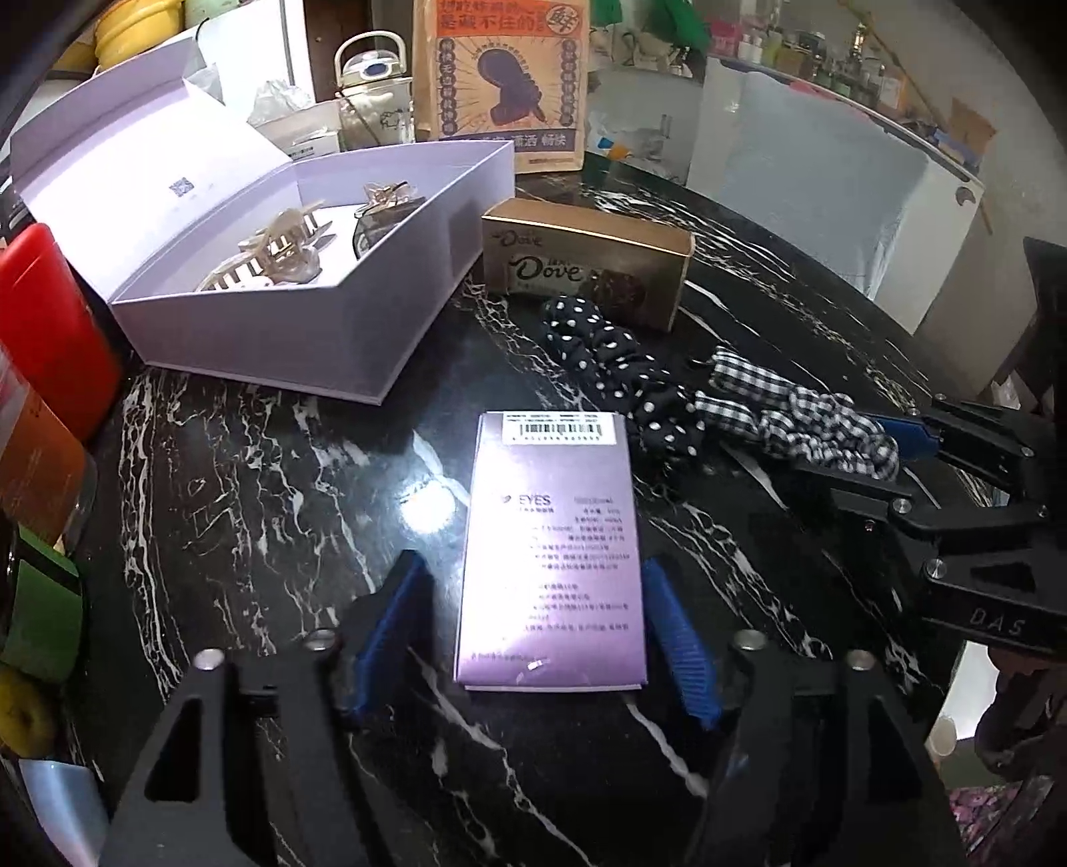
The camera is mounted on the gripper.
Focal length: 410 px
For my lab report, what is the width of the flat purple box near (551, 554)? (in mm) Return JSON.
=> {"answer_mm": 49}
Pick the farther one: the black marble table near (267, 481) or the flat purple box near (551, 554). Return JSON.
=> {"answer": "black marble table"}
Tell me the distance between the camera and the gold Dove box near (587, 264). (in mm) Return JSON.
=> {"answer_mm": 175}
